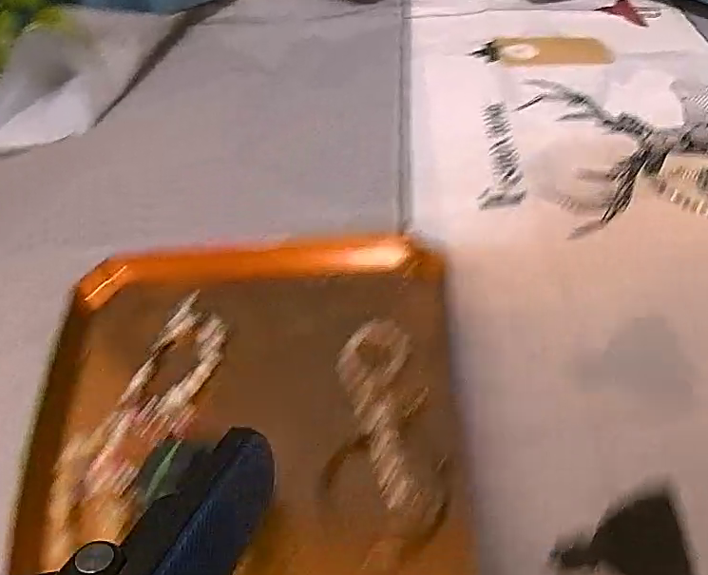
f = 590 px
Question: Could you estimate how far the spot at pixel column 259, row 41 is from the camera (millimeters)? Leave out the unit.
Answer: 595

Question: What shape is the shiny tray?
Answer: Rectangular with cut-off corners

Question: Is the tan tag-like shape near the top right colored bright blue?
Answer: No, the tag-like shape near the top right is tan, not bright blue.

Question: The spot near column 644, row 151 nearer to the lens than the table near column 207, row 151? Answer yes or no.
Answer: Yes

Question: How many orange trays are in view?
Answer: There is one orange tray.

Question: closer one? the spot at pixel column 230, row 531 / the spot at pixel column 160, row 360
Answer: spot at pixel column 230, row 531

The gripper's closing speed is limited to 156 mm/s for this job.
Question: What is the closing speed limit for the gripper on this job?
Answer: The gripper's closing speed is limited to 156 mm/s.

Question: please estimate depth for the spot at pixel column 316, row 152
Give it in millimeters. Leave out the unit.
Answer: 445

